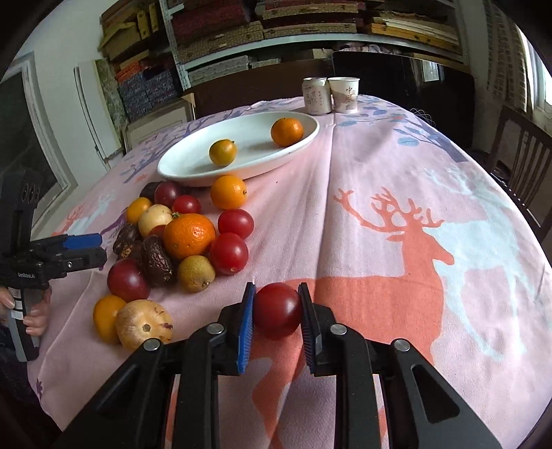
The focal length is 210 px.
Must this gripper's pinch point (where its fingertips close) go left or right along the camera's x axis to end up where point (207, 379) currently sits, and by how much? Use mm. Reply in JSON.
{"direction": "left", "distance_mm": 21}

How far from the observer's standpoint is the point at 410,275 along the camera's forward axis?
0.414 feet

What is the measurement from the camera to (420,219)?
15.9 centimetres

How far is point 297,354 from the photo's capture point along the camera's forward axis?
0.350ft

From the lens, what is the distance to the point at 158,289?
0.516 feet

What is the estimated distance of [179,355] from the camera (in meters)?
0.064

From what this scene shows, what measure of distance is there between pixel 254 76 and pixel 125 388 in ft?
4.440

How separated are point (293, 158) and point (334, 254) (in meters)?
0.149

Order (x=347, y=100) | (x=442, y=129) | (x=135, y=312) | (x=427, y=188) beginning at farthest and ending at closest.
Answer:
(x=442, y=129)
(x=347, y=100)
(x=427, y=188)
(x=135, y=312)

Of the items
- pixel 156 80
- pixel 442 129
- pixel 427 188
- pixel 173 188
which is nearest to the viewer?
pixel 427 188

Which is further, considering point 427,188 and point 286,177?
point 286,177

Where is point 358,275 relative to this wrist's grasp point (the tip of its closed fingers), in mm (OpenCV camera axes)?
(54, -10, 7)

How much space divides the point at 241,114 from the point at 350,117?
315 millimetres

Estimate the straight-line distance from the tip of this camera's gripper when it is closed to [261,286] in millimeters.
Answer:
19

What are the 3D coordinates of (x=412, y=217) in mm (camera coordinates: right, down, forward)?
(121, -16, 163)

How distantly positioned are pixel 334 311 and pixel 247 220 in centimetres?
9.8

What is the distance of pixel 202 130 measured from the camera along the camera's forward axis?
1.223ft

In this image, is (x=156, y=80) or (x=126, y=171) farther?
(x=156, y=80)

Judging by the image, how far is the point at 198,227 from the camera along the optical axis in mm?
157

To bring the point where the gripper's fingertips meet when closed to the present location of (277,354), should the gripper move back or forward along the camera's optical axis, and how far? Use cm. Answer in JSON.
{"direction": "back", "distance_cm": 2.1}

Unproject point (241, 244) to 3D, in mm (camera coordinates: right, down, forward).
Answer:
(-26, 6, 151)

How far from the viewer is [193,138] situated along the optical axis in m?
0.360

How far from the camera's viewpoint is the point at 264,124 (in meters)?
0.375

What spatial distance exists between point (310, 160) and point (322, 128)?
14.0 centimetres

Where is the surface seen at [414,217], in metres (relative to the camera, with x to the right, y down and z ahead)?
(0.124, -0.016, 0.162)

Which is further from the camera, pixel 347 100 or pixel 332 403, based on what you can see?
pixel 347 100

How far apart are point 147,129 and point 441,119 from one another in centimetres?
193.1
